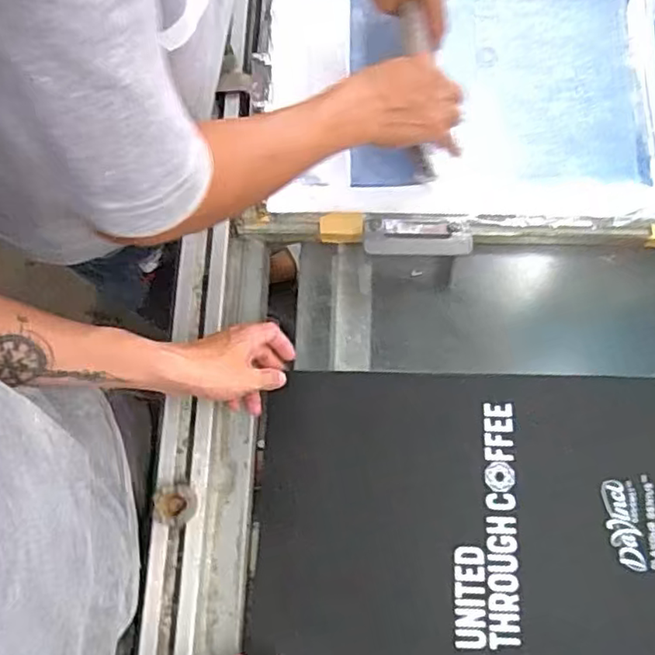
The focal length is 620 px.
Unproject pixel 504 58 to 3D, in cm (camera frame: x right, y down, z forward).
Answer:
(22.2, -33.8, 75.6)

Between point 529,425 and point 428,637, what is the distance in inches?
9.17

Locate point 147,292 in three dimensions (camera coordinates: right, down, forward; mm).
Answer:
(-232, -46, 811)

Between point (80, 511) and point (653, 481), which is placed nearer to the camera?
point (80, 511)

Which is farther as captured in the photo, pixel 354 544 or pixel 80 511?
pixel 354 544

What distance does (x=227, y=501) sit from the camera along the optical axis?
0.644 m

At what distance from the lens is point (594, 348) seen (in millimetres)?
659

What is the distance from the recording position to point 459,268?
0.690 meters

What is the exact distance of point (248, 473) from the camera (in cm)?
65.5

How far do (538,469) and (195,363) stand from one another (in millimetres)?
364

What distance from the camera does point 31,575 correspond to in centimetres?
36.1

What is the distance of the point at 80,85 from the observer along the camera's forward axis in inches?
10.44

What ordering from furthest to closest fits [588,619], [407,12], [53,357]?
[407,12] > [588,619] > [53,357]

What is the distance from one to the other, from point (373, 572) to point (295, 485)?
11.9 centimetres

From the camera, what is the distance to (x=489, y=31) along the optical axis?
30.06 inches

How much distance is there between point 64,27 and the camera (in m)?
0.243

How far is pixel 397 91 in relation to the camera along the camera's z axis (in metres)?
0.568

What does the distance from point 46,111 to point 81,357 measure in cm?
26.7

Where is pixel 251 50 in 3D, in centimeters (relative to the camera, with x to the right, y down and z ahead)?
(-9.0, -33.4, 74.2)

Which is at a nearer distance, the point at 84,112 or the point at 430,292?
the point at 84,112

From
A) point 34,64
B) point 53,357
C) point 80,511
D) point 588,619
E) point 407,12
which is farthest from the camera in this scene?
point 407,12

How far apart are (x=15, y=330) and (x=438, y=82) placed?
1.432ft

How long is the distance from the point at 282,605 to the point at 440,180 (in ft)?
1.583
